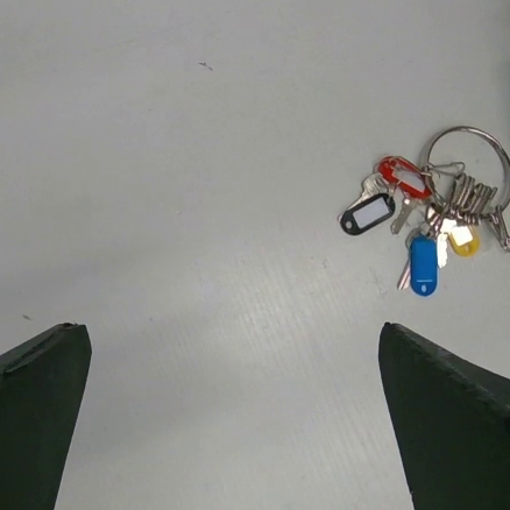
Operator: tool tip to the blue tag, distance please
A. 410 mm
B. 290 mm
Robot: B. 290 mm
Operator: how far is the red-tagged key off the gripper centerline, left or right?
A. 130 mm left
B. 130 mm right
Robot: B. 130 mm right
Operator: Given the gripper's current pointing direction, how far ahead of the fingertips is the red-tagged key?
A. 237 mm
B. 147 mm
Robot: A. 237 mm
